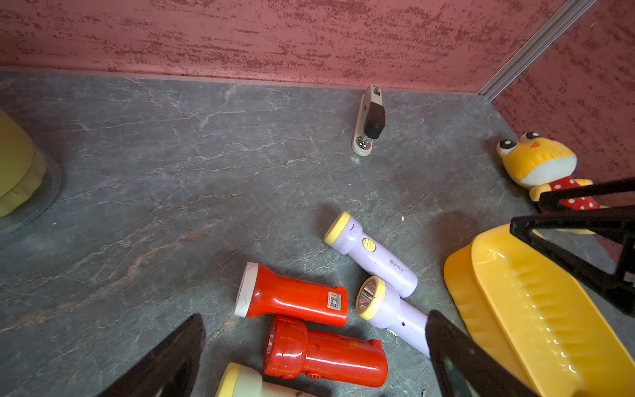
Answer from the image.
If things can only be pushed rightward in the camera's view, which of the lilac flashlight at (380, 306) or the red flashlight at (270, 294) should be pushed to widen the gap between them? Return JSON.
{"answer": "the lilac flashlight"}
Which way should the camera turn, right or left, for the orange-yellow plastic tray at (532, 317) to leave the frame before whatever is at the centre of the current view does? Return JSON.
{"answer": "left"}
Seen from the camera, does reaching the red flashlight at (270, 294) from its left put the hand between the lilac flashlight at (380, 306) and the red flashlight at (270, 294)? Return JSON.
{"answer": "no"}
